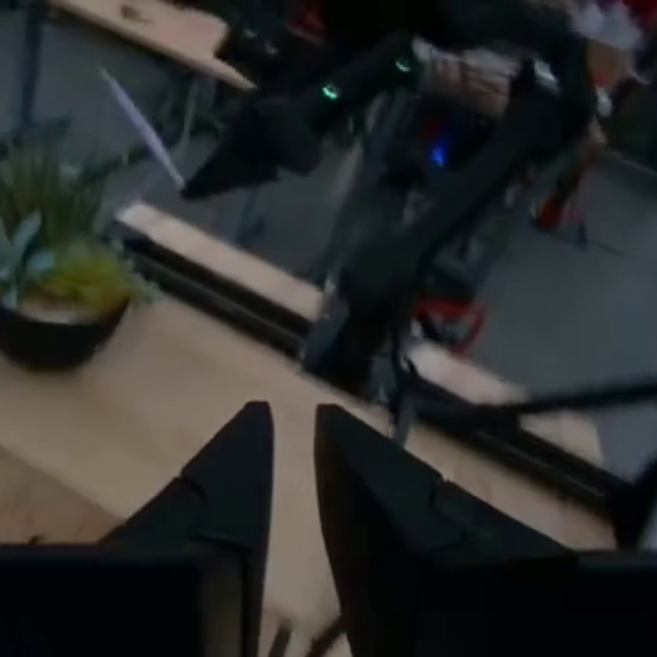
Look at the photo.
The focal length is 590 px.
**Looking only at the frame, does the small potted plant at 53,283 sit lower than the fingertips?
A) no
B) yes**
A) no

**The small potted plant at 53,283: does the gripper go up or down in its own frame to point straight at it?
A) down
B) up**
A) down

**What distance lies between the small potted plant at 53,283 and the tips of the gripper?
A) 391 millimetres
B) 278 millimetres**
B) 278 millimetres

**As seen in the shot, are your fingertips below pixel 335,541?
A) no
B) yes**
A) no

